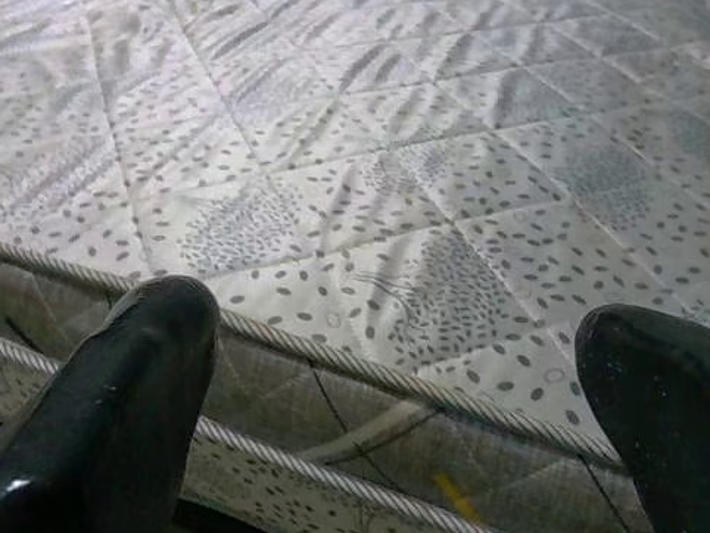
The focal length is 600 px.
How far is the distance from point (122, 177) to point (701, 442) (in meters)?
0.448

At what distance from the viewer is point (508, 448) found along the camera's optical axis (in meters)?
0.297

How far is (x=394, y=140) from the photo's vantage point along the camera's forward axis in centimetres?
49.0

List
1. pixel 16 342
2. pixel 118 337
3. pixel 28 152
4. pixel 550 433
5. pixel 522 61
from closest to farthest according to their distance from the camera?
pixel 118 337, pixel 550 433, pixel 16 342, pixel 28 152, pixel 522 61

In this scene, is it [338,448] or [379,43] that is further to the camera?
[379,43]

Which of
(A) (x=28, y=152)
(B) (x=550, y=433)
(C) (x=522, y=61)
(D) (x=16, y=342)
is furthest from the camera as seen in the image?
(C) (x=522, y=61)

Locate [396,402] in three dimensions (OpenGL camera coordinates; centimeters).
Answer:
(2.2, -7.2, -31.3)

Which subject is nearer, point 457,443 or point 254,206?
point 457,443

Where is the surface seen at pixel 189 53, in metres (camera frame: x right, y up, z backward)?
(-0.168, 0.216, -0.612)

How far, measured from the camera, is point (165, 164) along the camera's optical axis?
0.463 metres

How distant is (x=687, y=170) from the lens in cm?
47.0

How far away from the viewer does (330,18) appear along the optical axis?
0.684 meters

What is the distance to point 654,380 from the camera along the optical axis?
0.078m

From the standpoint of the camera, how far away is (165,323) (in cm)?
8.4

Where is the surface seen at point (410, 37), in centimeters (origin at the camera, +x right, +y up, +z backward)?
(5.9, 24.7, -64.7)

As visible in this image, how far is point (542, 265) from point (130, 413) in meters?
0.347

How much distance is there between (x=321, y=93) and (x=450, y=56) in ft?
0.501

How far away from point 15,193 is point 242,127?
0.177 metres

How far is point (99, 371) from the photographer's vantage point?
2.72 inches

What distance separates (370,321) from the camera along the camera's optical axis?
0.345 meters

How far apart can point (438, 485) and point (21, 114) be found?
46.5 centimetres

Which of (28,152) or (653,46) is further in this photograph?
(653,46)

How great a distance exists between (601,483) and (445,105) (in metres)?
0.357
